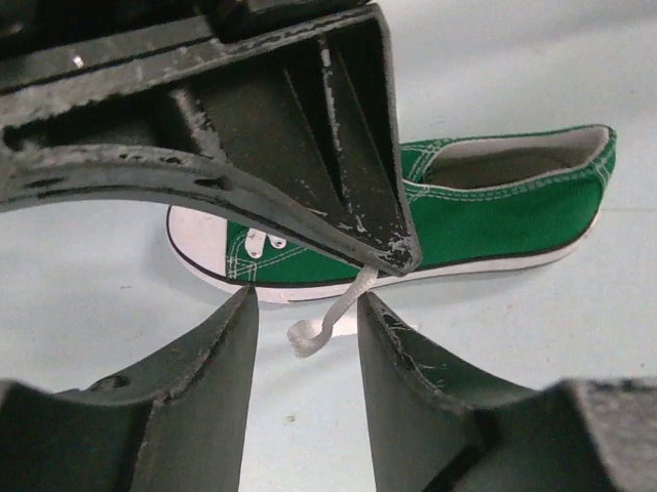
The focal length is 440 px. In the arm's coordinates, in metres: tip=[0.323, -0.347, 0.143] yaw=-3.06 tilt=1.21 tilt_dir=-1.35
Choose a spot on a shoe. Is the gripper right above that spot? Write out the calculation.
Shoe: pixel (504, 192)
Going straight down, the gripper lands at: (379, 337)
Gap right in the picture ≈ 0.075 m
Gap up in the picture ≈ 0.061 m
Picture right, in the arm's axes = (cos(yaw), sin(yaw)) = (cos(-3.06), sin(-3.06)) = (-0.997, -0.082)
Picture up, in the arm's axes = (-sin(yaw), cos(yaw)) = (0.082, -0.997)
Move = gap right × picture right + gap up × picture up = 0.075 × (-0.997, -0.082) + 0.061 × (0.082, -0.997) = (-0.070, -0.067) m
New position = tip + move = (0.323, -0.347) + (-0.070, -0.067) = (0.253, -0.414) m
Length of the move = √((-0.070)² + (-0.067)²) = 0.097 m
Lined up (within 0.02 m)? 0.097 ≥ 0.02, so no
